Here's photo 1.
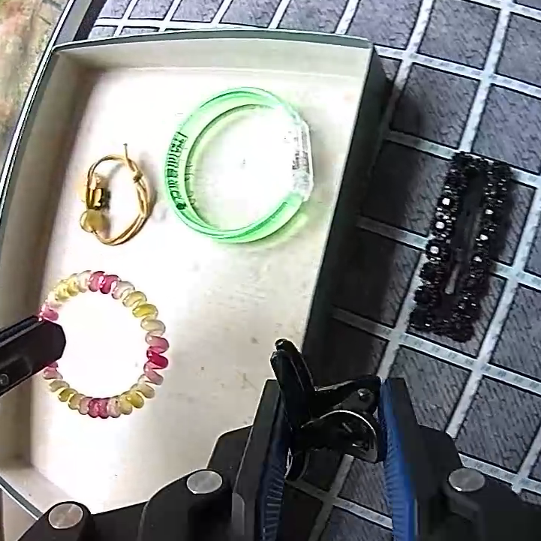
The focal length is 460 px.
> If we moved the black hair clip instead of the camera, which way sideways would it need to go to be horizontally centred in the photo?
left
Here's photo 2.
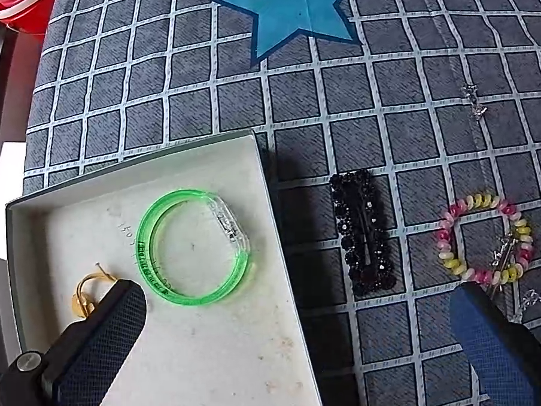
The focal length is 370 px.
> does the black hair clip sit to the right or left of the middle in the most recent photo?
right
